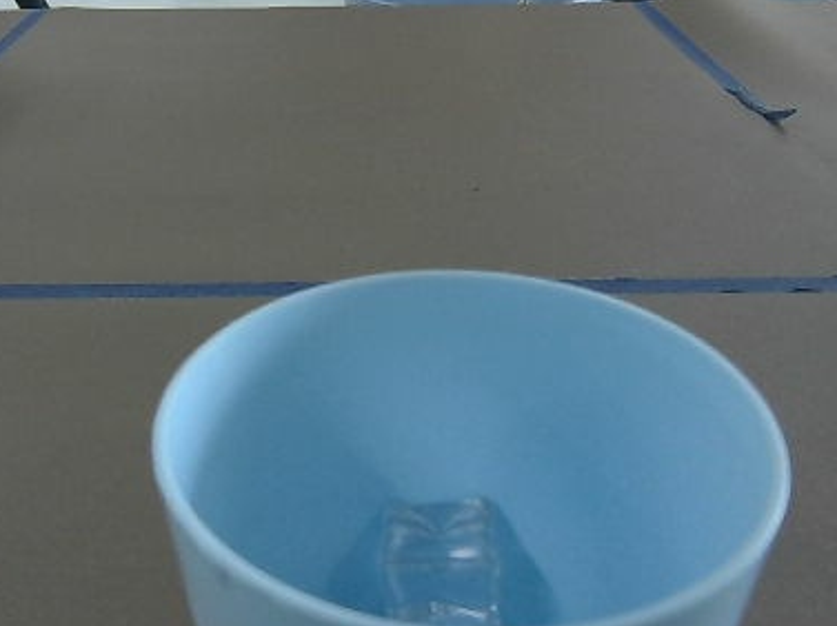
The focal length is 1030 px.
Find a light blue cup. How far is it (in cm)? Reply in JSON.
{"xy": [549, 400], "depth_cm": 16.1}
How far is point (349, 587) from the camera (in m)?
0.171
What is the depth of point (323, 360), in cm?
15.9
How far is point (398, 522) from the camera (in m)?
0.170
